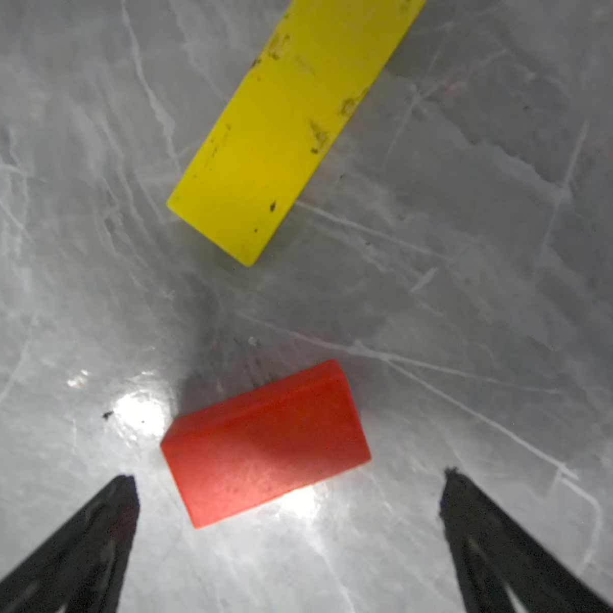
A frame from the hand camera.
What is the forward (approach-axis) distance from the jaw tips to the yellow plank at pixel column 296, row 121 in cm? Roughly is fine. 4 centimetres
Horizontal and vertical move so the jaws point at the yellow plank at pixel column 296, row 121 in cm? Roughly is fine. right: 0 centimetres; up: 9 centimetres
From this vantage point, how far off is the red block at pixel column 265, row 448 in cm? Roughly is fine. 10 centimetres
